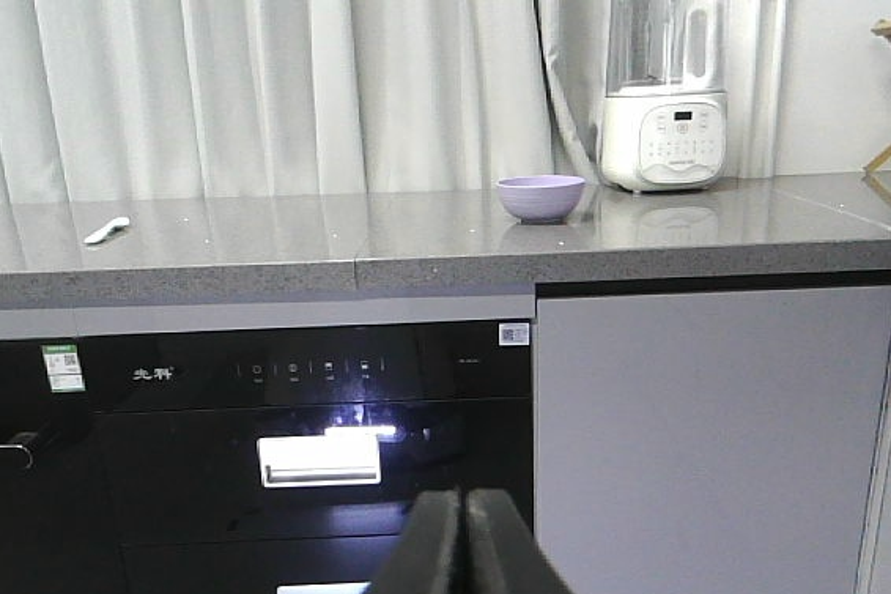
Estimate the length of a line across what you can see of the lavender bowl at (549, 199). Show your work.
Real size ≈ 11.2 cm
Edges: (501, 199), (578, 199)
Size in the image = 578 − 501 = 77 px
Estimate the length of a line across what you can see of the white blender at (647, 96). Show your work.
Real size ≈ 20.1 cm
Edges: (606, 96), (724, 96)
Size in the image = 724 − 606 = 118 px
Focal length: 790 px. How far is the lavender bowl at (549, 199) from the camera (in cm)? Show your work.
Depth = focal length × real size ÷ size in the image = 790 × 11.2 ÷ 77 = 114.9 cm
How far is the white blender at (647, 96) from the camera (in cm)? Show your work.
Depth = focal length × real size ÷ size in the image = 790 × 20.1 ÷ 118 = 134.6 cm
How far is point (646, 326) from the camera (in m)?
1.025
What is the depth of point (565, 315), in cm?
102.0
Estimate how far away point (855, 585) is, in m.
1.165
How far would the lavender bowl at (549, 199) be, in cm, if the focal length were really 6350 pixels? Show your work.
Depth = focal length × real size ÷ size in the image = 6350 × 11.2 ÷ 77 = 923.6 cm
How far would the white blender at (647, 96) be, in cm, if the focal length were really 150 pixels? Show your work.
Depth = focal length × real size ÷ size in the image = 150 × 20.1 ÷ 118 = 25.6 cm
